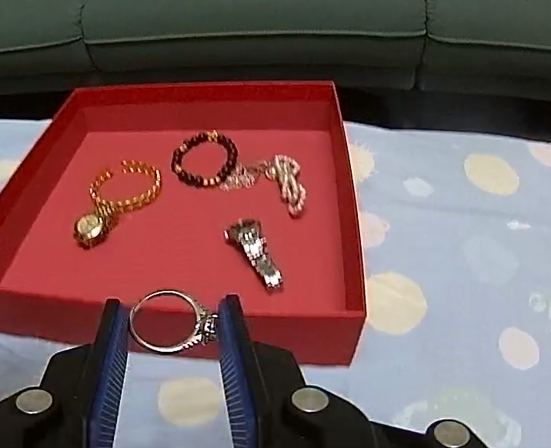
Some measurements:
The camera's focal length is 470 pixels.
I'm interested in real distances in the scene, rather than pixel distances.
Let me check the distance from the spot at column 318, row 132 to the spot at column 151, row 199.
about 163 mm
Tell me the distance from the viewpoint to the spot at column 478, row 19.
about 799 mm
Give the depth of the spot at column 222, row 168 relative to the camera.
about 379 mm
